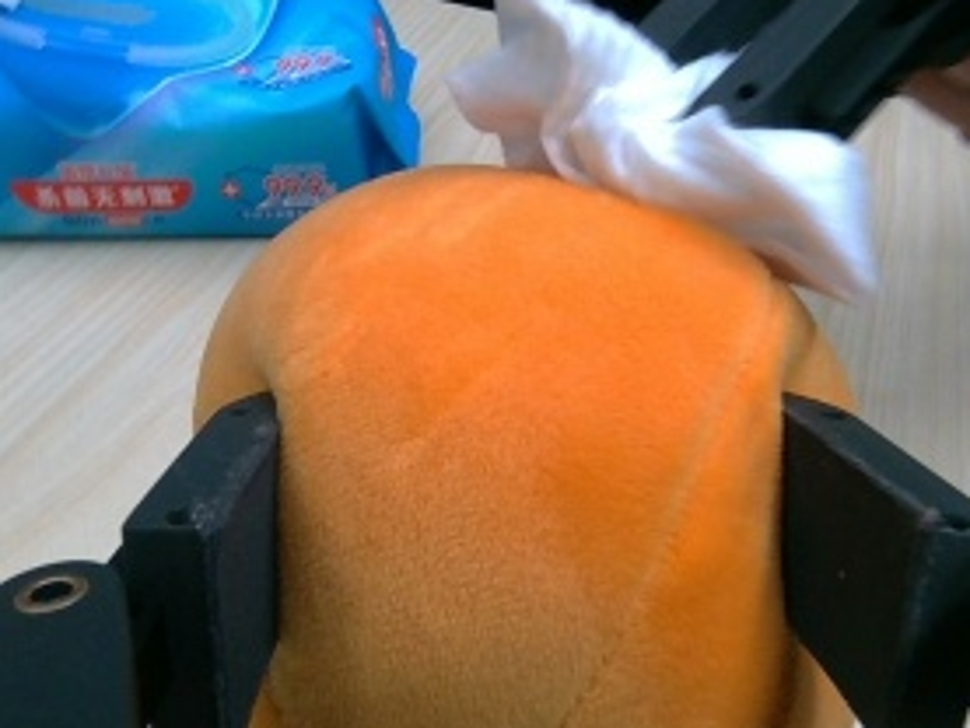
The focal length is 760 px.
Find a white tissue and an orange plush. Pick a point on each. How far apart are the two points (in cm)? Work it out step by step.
White tissue: at (579, 92), depth ≈ 10.3 cm
Orange plush: at (527, 351), depth ≈ 8.1 cm
Offset in the image plane ≈ 3.7 cm
Depth offset = 10.3 - 8.1 = 2.2 cm
Total distance = √(offset in the image plane² + depth offset²) = √(3.7² + 2.2²) = 4.3 cm
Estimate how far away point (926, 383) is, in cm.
26.0
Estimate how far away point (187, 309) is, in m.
0.267
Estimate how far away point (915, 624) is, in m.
0.064
